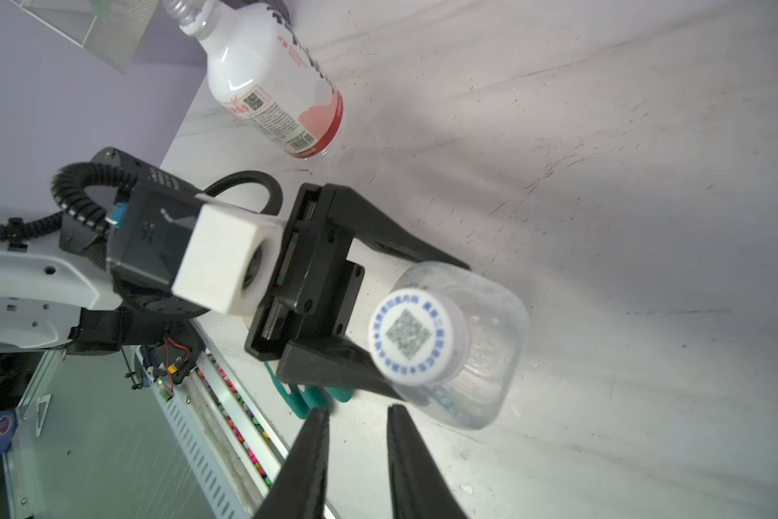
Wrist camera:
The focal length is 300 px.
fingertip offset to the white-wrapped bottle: 61 millimeters to the left, then 95 millimeters up, then 170 millimeters forward
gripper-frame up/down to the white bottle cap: 24 millimeters up
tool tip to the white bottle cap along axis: 11 millimeters
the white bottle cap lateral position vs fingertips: 19 millimeters to the right
